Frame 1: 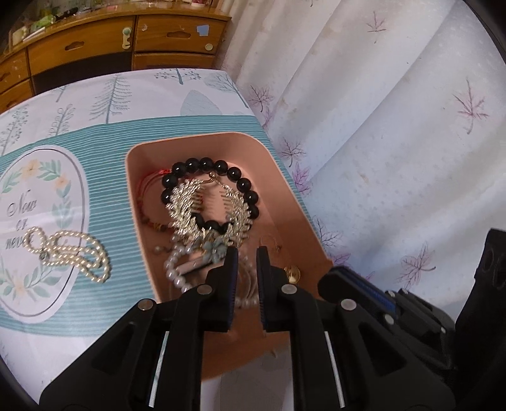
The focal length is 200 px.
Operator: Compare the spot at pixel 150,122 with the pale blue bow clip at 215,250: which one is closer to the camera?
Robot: The pale blue bow clip at 215,250.
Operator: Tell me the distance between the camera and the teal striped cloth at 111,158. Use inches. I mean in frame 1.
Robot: 6.6 in.
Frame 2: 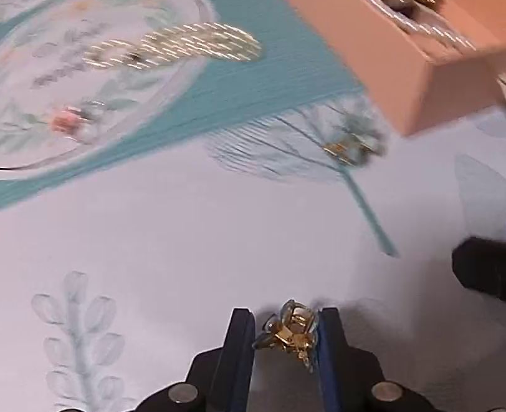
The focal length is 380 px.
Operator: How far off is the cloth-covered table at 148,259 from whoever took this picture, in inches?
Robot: 6.0 in.
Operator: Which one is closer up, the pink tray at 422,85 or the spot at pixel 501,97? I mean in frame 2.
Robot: The pink tray at 422,85.
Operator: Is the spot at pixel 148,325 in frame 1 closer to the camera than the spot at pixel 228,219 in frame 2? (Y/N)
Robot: Y.
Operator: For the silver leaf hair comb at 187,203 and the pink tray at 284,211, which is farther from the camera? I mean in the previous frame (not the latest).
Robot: The pink tray.
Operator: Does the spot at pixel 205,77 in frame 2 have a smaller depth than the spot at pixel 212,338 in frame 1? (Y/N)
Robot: N.
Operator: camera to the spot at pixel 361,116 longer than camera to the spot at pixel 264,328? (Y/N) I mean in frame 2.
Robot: Y.
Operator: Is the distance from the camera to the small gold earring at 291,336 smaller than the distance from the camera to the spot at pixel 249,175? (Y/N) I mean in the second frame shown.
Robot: Y.
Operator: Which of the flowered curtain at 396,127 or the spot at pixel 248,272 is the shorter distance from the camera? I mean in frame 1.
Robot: The spot at pixel 248,272.
